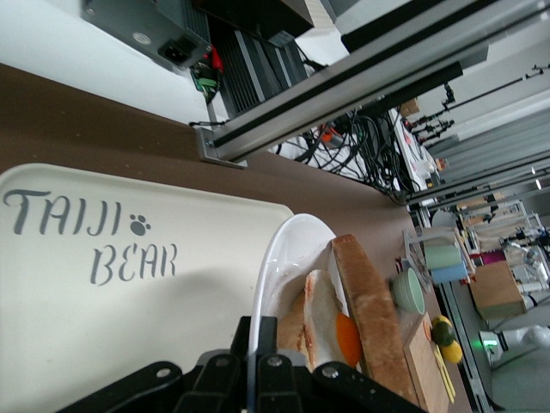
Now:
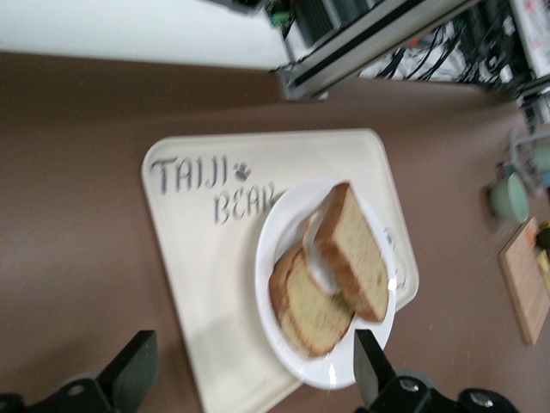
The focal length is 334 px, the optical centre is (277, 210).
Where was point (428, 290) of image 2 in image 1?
hidden
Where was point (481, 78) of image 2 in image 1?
[379, 183]
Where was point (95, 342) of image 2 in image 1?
out of view
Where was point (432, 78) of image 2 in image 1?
[342, 173]
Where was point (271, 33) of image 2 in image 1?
[195, 94]
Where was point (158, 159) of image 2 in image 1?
[21, 188]
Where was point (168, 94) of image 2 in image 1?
[58, 117]
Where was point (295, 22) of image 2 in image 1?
[220, 92]
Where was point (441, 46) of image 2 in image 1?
[348, 147]
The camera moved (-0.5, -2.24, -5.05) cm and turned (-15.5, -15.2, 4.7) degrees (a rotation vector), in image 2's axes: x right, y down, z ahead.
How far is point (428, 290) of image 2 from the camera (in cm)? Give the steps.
Match in image 1: hidden, so can't triangulate
Estimated depth ≈ 55.9 cm
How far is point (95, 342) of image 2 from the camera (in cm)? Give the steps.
Match in image 1: out of view, so can't triangulate
Estimated depth ≈ 24.4 cm
